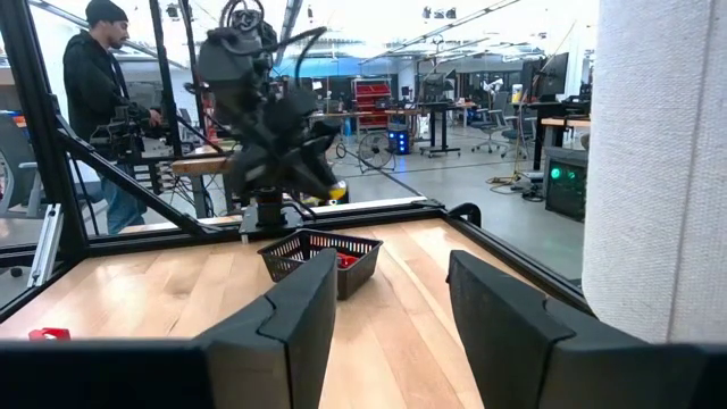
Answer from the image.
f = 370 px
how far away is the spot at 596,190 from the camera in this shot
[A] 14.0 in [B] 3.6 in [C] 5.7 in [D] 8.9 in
C

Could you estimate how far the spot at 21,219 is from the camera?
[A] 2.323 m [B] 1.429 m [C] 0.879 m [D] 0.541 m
A

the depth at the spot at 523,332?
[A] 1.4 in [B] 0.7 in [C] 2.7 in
C

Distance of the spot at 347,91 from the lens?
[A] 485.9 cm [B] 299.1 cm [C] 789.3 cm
A

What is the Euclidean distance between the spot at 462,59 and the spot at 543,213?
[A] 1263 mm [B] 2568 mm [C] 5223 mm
B

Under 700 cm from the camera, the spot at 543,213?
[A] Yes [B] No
A

